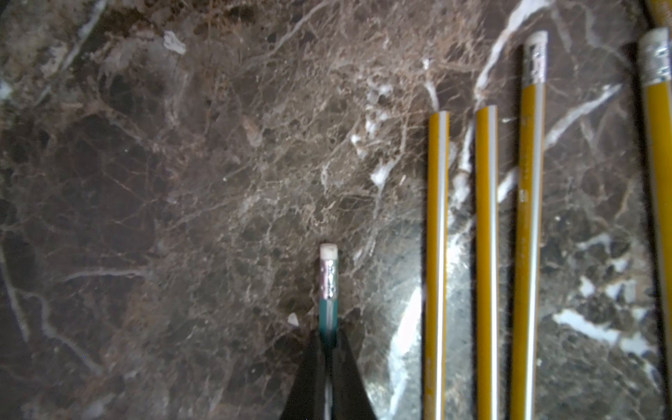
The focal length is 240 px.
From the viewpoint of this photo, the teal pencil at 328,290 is 8.6 cm away.
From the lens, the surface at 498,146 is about 8.8 cm away.
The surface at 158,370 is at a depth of 9.3 cm.
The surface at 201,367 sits 9.3 cm from the camera.
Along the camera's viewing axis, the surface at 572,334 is 9.0 cm out.
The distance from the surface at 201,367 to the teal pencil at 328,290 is 5.9 cm.
